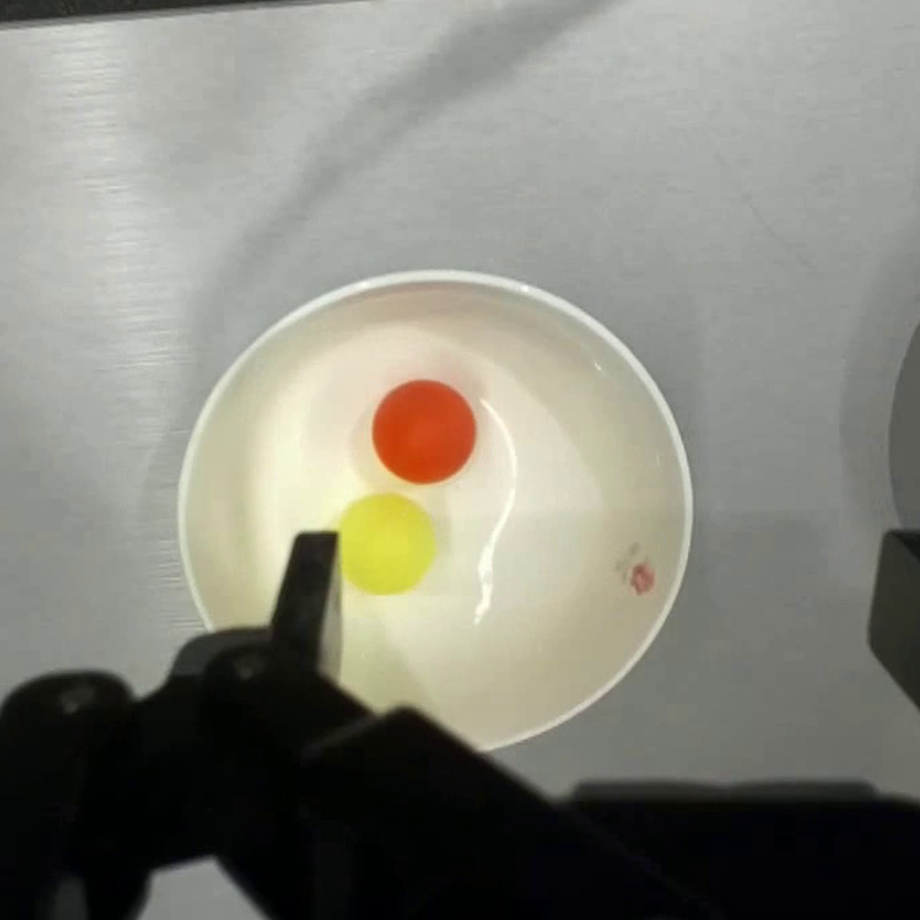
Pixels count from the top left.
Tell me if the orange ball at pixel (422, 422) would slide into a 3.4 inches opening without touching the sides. Yes
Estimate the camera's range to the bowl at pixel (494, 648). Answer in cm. 39.8 centimeters
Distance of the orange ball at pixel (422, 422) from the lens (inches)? 14.6 inches
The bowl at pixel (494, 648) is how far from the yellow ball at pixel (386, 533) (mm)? 66 millimeters
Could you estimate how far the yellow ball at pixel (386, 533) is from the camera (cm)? 38.4 centimeters
